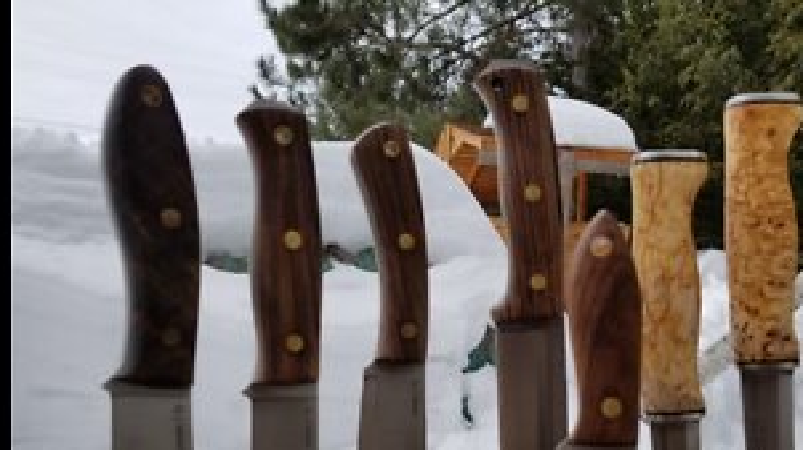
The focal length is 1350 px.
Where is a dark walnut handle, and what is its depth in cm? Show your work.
Pixel: (152, 230)
Edge pixels: (142, 65), (168, 387)
Apparent size = √((168 − 142)² + (387 − 65)²) = 323 px
Physical size ≈ 12.3 cm
Depth = focal length × physical size ÷ apparent size = 1350 × 12.3 ÷ 323 = 51.4 cm
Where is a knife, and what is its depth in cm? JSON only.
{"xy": [155, 358], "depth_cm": 51.0}
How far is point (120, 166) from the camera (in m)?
0.512
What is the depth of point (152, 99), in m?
0.515
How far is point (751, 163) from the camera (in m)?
0.606
